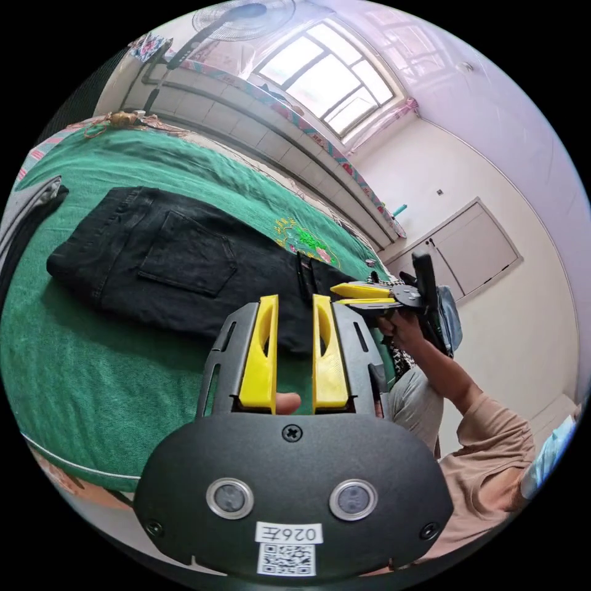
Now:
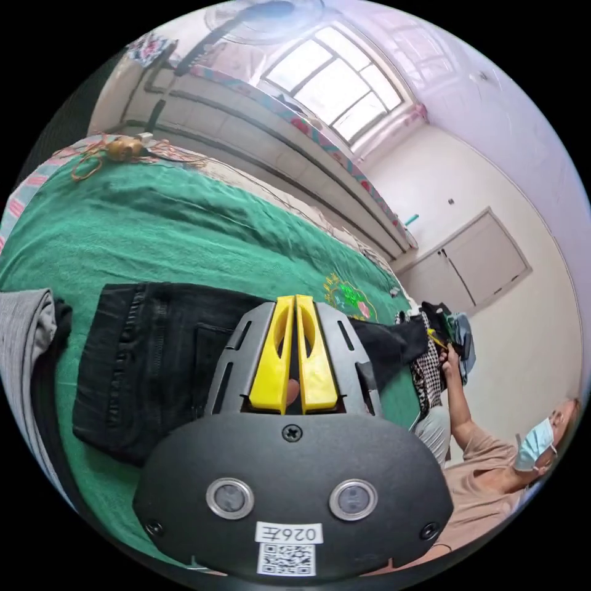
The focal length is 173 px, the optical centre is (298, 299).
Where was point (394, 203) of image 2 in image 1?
[383, 194]
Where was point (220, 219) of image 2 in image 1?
[186, 162]
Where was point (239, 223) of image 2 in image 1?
[202, 166]
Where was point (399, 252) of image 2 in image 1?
[388, 242]
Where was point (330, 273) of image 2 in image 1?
[288, 217]
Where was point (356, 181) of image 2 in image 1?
[338, 164]
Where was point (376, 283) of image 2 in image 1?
[347, 246]
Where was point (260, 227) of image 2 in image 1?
[220, 171]
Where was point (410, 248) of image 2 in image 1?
[399, 238]
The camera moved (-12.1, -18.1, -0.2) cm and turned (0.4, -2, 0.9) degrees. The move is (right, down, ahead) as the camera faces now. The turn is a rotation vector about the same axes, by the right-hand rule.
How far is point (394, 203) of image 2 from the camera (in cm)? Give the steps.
In image 1: (383, 194)
Lens distortion: too large to triangulate
Depth by eye ≈ 254.6 cm
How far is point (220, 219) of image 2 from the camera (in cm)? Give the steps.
In image 1: (186, 162)
Lens distortion: too large to triangulate
Depth by eye ≈ 32.9 cm
